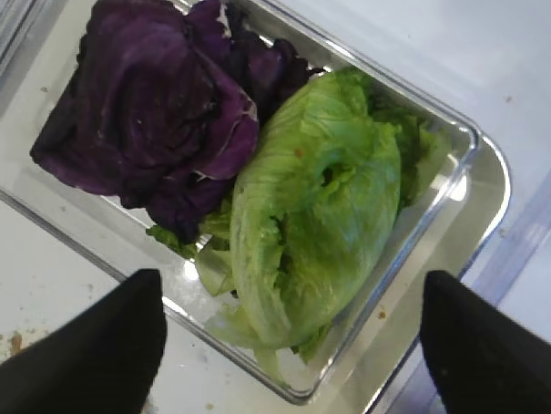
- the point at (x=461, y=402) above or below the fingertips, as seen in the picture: Below.
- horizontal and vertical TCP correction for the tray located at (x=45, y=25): Left: 133 mm, up: 63 mm.
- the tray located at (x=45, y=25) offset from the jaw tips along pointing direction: 160 mm.
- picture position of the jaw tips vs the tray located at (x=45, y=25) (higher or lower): Lower.
